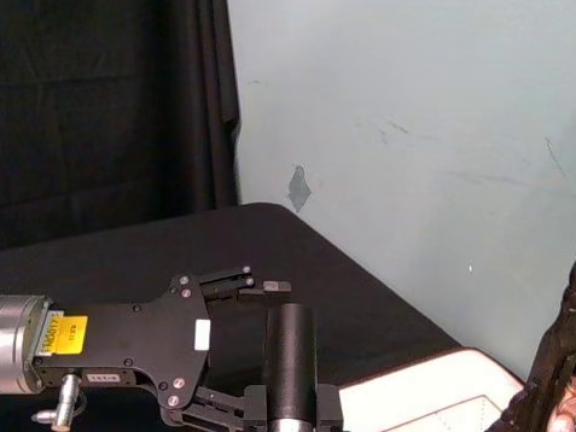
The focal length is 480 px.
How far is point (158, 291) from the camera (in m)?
0.566
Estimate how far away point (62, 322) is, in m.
0.276
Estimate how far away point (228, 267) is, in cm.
60.2
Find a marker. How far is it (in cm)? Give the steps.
Position in the image: (290, 372)
Edge pixels: (267, 400), (315, 400)
Size in the image = 315 - 267 = 48 px
True size: about 1.6 cm
Depth = focal length * true size / size in the image = 480 * 1.6 / 48 = 16.0 cm
